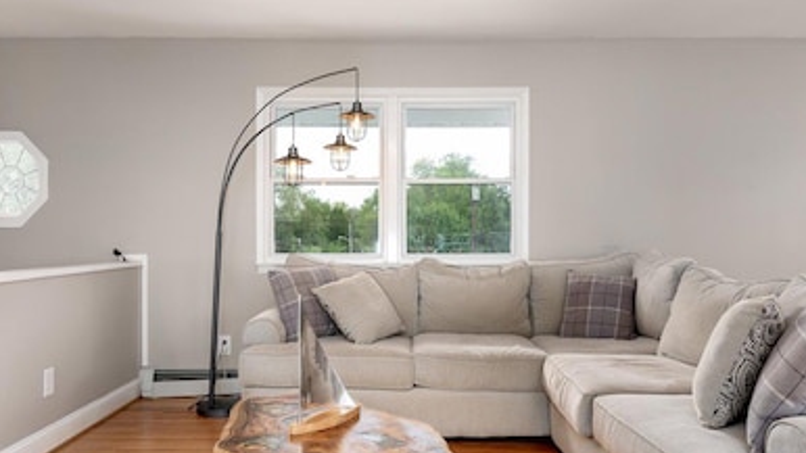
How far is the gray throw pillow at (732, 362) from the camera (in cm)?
196.7
